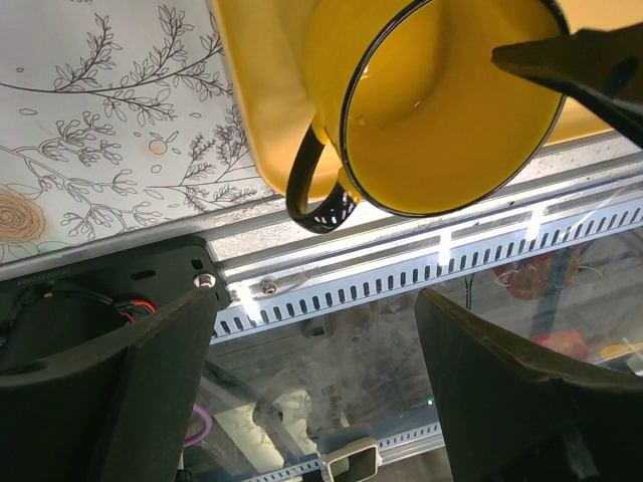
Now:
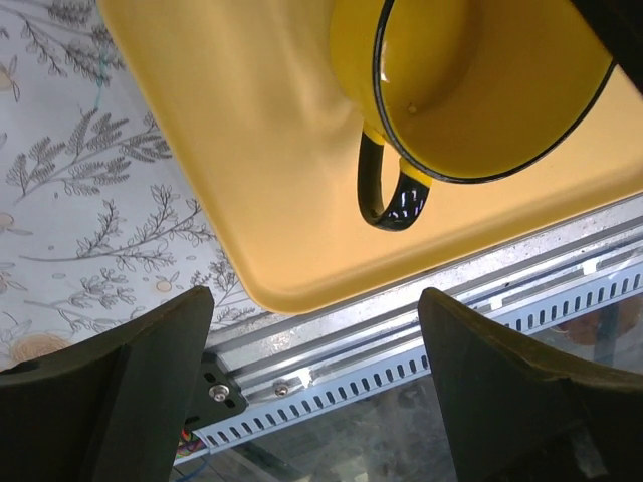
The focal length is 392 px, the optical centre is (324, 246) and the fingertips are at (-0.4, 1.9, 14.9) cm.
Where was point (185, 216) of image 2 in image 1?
[196, 58]
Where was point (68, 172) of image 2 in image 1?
out of view
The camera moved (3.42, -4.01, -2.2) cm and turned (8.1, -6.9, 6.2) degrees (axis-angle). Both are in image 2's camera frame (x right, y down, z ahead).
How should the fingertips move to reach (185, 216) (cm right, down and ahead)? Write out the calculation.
Same point in image 1: (196, 58)
Lens distortion: small
Corrected for the turn = (196, 58) rotated by (-8.1, 6.9, -6.2) degrees = (237, 138)
Parallax in y = 138 - 216 = -78 px
Pixels from centre = 138 - 246 = -108 px
Depth = (focal length × move down - pixels from centre × move ahead) / parallax = (392 × (-4.01) - (-108) × (-2.2)) / (-78) = (-1571.92 - 237.6) / (-78) = -1809.52 / (-78) = 23.2 cm
Right of the camera = (x - centre x) × depth / focal length = (185 - 324) × 23.2 / 392 = -8.2 cm
Down from the camera = (y - centre y) × depth / focal length = (216 - 246) × 23.2 / 392 = -1.8 cm
Offset = (right, down, depth) - fingertips = (-8.2, -1.8, 23.2) - (-0.4, 1.9, 14.9) = (-7.8, -3.7, 8.3) cm
If I closed now, would that point be between the fingertips? no
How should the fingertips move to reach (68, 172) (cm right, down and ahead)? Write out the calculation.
Same point in image 1: out of view, so can't triangulate
Depth ≈ 20.0 cm
Right of the camera = (x - centre x) × depth / focal length = (68 - 324) × 20.0 / 392 = -13.1 cm
Down from the camera = (y - centre y) × depth / focal length = (172 - 246) × 20.0 / 392 = -3.8 cm
Offset = (right, down, depth) - fingertips = (-13.1, -3.8, 20.0) - (-0.4, 1.9, 14.9) = (-12.7, -5.7, 5.1) cm
If I closed now, would that point be between the fingertips? no
